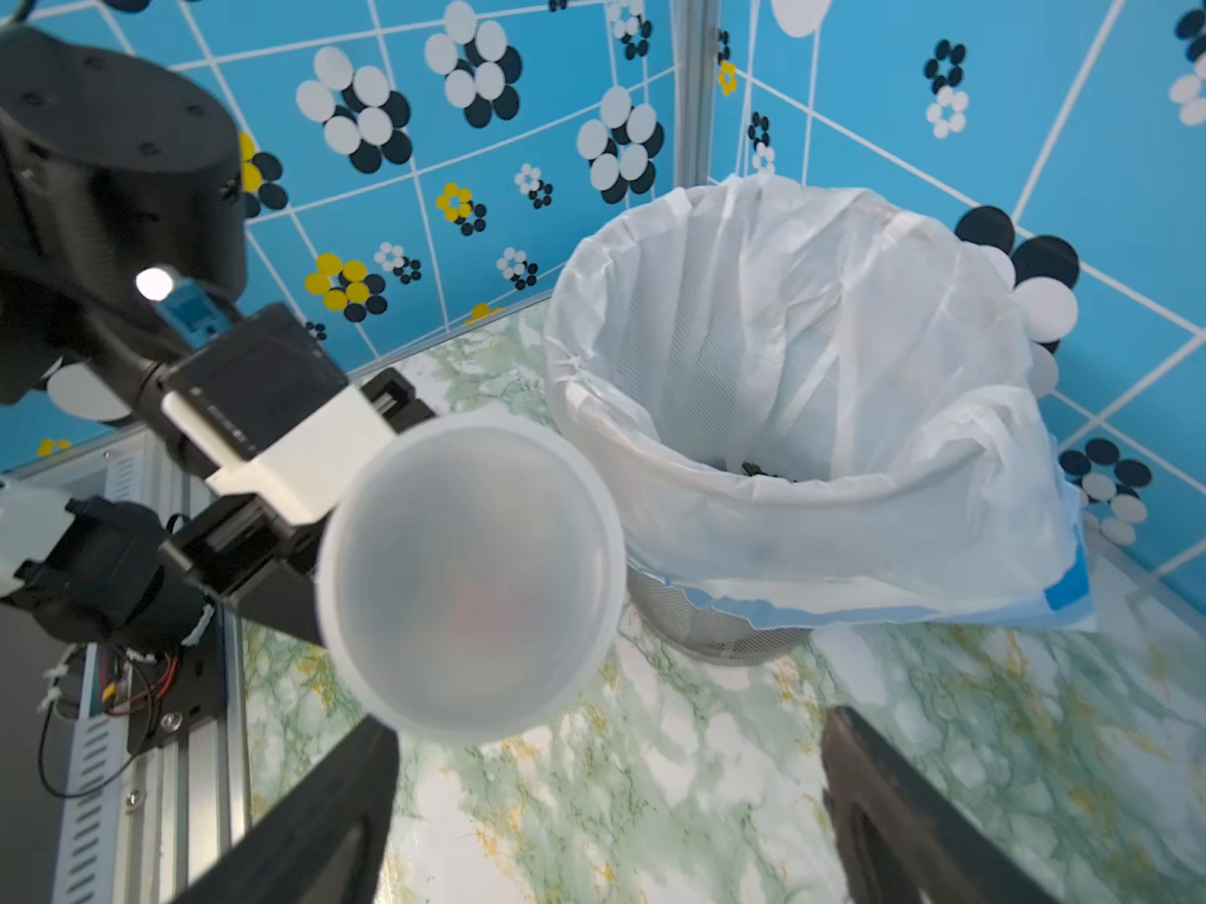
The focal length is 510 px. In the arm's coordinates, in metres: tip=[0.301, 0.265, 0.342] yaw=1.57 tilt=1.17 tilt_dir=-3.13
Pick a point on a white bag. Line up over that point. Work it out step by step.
White bag: at (779, 325)
Where the gripper would land: (615, 862)
Error right in the image ≈ 0.127 m
Error up in the image ≈ 0.285 m
Image right, in the arm's axes = (cos(yaw), sin(yaw)) = (cos(1.57), sin(1.57)) = (0.001, 1.000)
Image up, in the arm's axes = (-sin(yaw), cos(yaw)) = (-1.000, 0.001)
Move = error right × image right + error up × image up = 0.127 × (0.001, 1.000) + 0.285 × (-1.000, 0.001) = (-0.285, 0.127) m
Goal = tip + move = (0.301, 0.265) + (-0.285, 0.127) = (0.016, 0.392) m
Length of the move = √((-0.285)² + 0.127²) = 0.312 m
Lined up before moving (within 0.02 m)? 0.312 ≥ 0.02, so no
